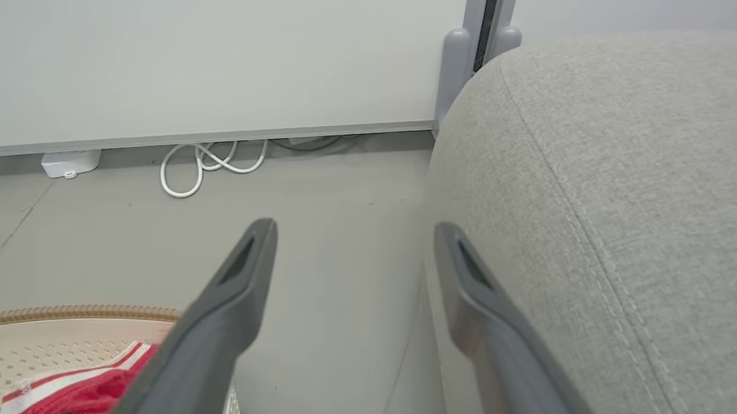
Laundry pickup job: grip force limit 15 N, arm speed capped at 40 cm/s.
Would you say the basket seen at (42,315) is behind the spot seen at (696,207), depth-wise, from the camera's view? yes
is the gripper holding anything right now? No, the fingers are open with nothing between them.
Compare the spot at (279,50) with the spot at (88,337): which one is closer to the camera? the spot at (88,337)
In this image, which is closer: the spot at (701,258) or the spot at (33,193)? the spot at (701,258)
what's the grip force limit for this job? The grip force limit is 15 N.
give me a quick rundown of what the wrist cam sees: The gripper's two grey fingers are over a pale grey floor, with a basket holding red and white cloth at the lower left and a large grey upholstered piece on the right. A white panel runs across the back, with a looped white cable and a small white box on the floor at its bottom edge.
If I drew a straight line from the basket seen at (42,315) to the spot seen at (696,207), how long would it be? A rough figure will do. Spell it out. twenty inches
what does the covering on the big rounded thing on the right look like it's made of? Light grey woven fabric
